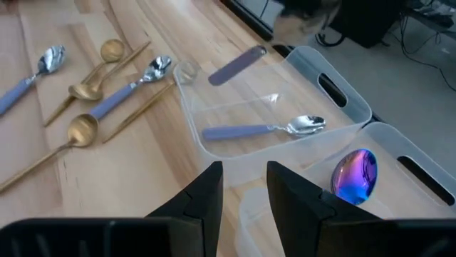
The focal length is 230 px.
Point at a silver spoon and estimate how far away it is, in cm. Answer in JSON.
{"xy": [306, 125], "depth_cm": 30.6}
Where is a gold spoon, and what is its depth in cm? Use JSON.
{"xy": [83, 128], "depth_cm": 26.6}
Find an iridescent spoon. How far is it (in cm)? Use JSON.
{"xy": [353, 178], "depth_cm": 24.4}
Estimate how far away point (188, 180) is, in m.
0.259
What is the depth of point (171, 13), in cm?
48.1
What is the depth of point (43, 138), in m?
0.269
